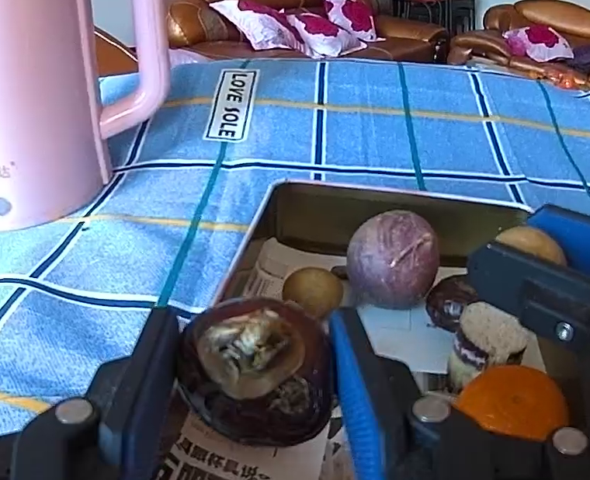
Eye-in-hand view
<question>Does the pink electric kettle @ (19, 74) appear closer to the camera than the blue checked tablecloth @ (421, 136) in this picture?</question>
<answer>Yes</answer>
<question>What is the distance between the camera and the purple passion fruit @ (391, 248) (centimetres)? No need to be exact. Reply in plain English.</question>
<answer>The depth of the purple passion fruit @ (391, 248) is 21 centimetres.</answer>
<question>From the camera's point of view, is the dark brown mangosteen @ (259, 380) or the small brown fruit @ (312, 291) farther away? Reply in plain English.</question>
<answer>Of the small brown fruit @ (312, 291) and the dark brown mangosteen @ (259, 380), the one farther from the camera is the small brown fruit.</answer>
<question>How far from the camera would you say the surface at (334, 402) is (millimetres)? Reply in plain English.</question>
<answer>The surface at (334, 402) lies at roughly 111 millimetres from the camera.</answer>
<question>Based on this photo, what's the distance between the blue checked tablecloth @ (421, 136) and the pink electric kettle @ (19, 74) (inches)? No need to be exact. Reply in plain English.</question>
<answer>The real-world distance between the blue checked tablecloth @ (421, 136) and the pink electric kettle @ (19, 74) is approximately 12 inches.</answer>
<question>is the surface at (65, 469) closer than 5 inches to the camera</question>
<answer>Yes</answer>
